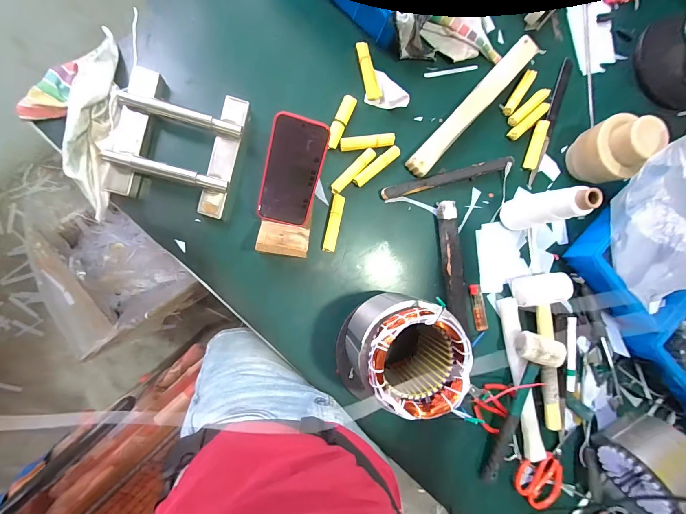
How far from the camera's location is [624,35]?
68.0 centimetres

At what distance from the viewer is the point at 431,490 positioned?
1.995 ft

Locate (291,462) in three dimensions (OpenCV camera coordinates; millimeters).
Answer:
(-51, 202, 314)

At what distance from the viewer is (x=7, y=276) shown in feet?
3.49

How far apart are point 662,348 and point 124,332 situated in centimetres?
112.5

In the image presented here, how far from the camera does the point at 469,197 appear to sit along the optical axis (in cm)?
61.2

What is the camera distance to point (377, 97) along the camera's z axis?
1.897 ft

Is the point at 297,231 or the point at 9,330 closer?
the point at 297,231

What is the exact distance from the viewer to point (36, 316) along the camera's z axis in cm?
110.2

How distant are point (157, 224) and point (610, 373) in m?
0.89

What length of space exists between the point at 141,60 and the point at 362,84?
0.36 meters

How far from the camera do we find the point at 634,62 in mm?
677

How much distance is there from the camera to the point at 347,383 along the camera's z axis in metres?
0.55

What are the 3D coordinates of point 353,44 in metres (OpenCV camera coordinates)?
(0.018, -0.372, 0.567)

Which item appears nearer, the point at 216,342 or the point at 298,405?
the point at 298,405

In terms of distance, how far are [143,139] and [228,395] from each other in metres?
0.41

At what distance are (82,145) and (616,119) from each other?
86.4 cm

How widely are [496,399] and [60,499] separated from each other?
0.90 meters

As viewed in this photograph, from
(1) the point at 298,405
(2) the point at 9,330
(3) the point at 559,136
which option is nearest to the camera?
(1) the point at 298,405

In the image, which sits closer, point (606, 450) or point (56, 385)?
point (606, 450)

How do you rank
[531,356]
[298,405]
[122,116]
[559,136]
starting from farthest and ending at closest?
[559,136]
[531,356]
[122,116]
[298,405]

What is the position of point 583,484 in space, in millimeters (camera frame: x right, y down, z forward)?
(473, 447, 634)

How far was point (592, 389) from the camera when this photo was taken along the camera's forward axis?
642 mm
